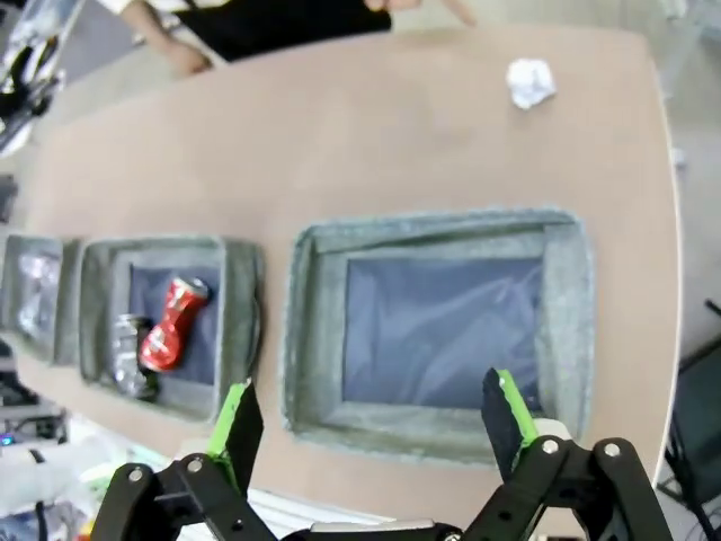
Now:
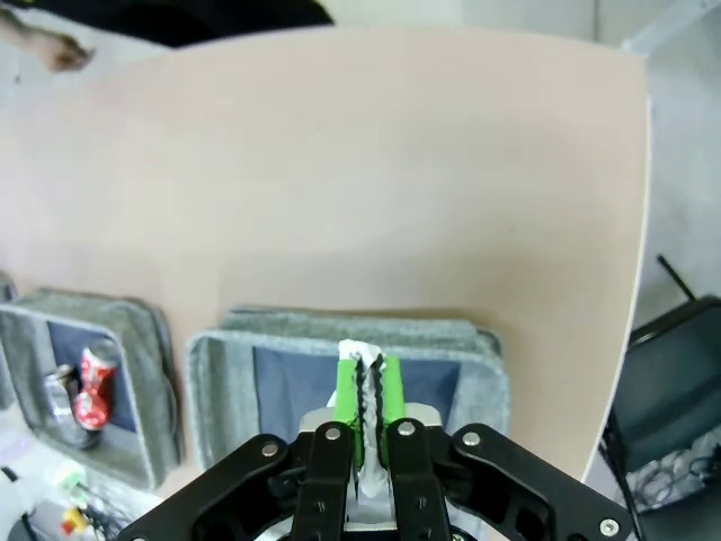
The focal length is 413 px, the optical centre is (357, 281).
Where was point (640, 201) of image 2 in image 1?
[659, 128]
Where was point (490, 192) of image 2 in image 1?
[544, 126]
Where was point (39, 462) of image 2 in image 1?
[72, 457]
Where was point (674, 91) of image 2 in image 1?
[699, 143]
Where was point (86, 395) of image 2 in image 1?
[159, 332]
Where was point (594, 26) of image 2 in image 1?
hidden
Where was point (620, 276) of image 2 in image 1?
[657, 185]
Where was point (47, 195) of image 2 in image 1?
[158, 162]
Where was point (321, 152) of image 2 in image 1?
[414, 108]
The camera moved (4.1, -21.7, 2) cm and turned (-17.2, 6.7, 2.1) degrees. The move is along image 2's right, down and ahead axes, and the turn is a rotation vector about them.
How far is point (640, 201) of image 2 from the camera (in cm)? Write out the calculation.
Same point in image 1: (659, 128)
Lens distortion: too large to triangulate
Depth by eye ≈ 30.6 cm
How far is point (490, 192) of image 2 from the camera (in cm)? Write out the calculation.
Same point in image 1: (544, 126)
Lens distortion: too large to triangulate
Depth by eye ≈ 33.7 cm
